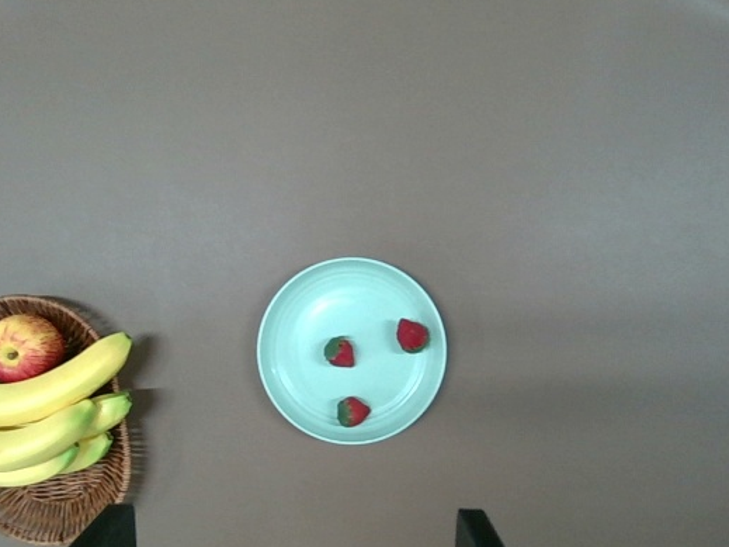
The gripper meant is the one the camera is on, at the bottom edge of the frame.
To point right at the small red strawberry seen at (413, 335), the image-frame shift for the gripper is up.
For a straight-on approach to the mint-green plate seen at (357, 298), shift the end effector 37 millimeters to the right and 62 millimeters up.
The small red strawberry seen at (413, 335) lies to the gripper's right.
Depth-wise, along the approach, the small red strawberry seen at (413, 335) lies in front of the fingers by 404 millimeters.
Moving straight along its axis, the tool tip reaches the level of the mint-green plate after 430 millimeters.
